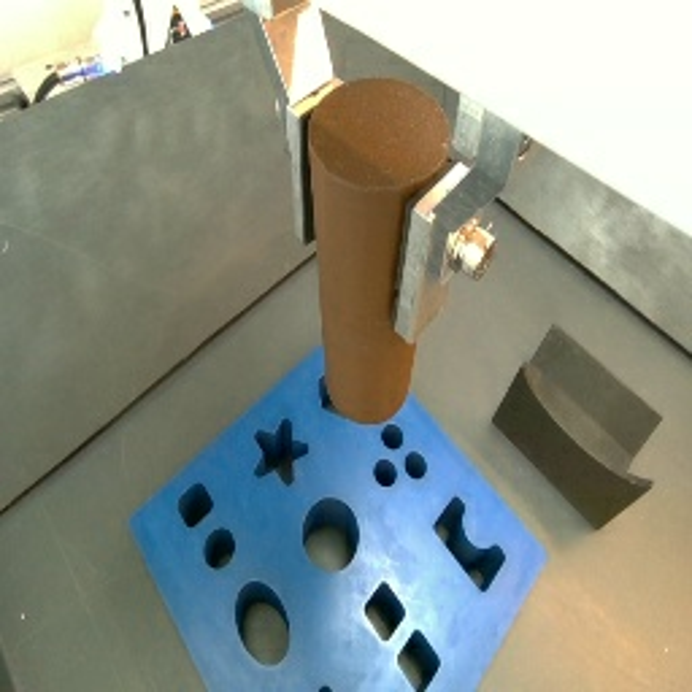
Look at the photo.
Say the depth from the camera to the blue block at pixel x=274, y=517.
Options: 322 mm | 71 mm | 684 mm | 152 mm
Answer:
322 mm
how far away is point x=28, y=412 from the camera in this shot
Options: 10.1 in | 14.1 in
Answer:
14.1 in
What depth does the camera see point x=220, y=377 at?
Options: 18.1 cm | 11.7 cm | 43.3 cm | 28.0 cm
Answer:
43.3 cm
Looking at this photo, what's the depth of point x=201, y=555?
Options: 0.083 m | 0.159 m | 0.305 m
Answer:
0.305 m
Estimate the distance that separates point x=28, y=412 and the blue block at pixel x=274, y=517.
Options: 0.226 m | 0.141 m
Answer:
0.226 m
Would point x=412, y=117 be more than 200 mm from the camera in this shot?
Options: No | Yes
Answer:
No
